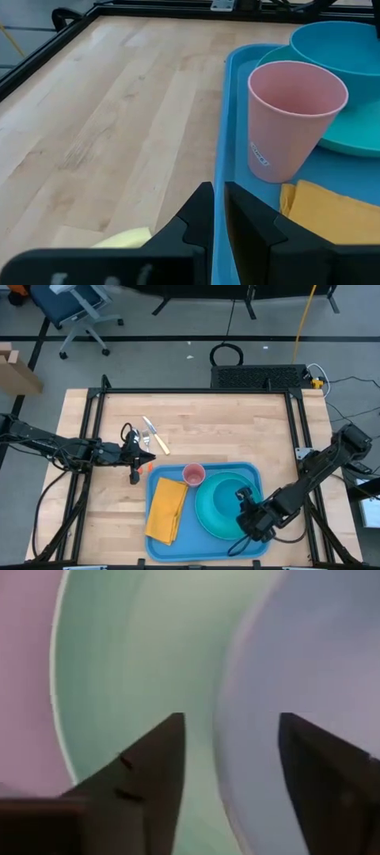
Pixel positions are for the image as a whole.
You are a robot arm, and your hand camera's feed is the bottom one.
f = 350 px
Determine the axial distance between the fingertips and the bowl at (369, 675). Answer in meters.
Around 0.042 meters forward.

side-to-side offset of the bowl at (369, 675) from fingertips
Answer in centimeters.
Something like 6.3 centimeters to the right.

